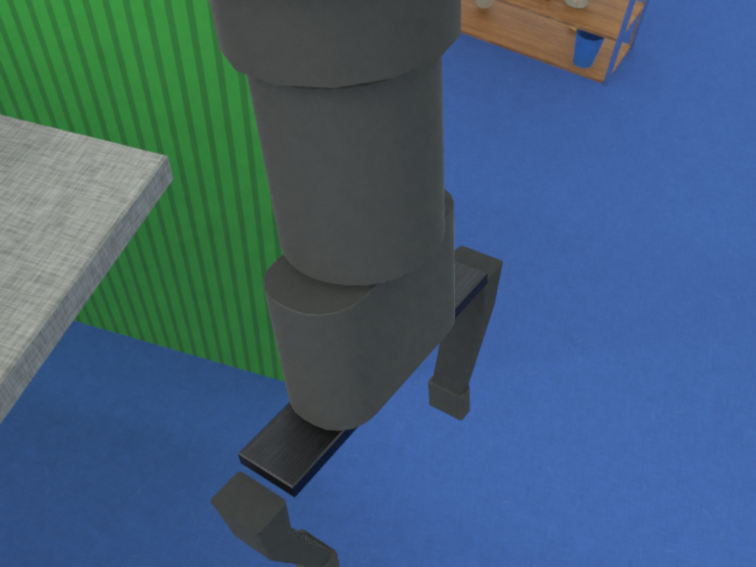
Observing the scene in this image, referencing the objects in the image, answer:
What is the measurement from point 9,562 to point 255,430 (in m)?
0.460

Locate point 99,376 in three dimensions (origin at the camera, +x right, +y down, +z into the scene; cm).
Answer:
(-55.1, 18.5, 152.2)

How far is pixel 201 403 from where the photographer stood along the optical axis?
149.3cm

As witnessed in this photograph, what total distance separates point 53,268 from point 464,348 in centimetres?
35.9

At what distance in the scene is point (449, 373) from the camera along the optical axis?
0.337m

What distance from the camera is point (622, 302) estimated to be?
169.7 cm

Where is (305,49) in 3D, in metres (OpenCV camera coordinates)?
(-0.016, -0.051, 0.167)

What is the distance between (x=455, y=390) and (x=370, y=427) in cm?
116.2

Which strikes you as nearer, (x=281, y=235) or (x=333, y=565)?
(x=281, y=235)

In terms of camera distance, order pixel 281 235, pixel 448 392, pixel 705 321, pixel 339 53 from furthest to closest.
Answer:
pixel 705 321
pixel 448 392
pixel 281 235
pixel 339 53

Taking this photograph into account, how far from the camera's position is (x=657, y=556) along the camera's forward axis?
1.338 metres

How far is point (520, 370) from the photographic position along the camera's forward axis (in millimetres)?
1572

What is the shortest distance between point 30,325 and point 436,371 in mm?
323

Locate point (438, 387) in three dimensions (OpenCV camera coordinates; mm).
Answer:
(27, 46, 341)

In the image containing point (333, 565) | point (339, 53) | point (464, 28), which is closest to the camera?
point (339, 53)

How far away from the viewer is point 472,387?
154.2 cm

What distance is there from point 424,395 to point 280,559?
1.288 meters

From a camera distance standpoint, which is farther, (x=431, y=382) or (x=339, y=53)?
(x=431, y=382)

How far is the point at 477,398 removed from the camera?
60.07 inches

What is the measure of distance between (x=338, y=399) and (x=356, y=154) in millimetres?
83

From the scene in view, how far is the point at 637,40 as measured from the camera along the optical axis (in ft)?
7.728

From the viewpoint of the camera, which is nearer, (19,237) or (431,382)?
(431,382)

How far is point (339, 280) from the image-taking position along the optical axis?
0.217m
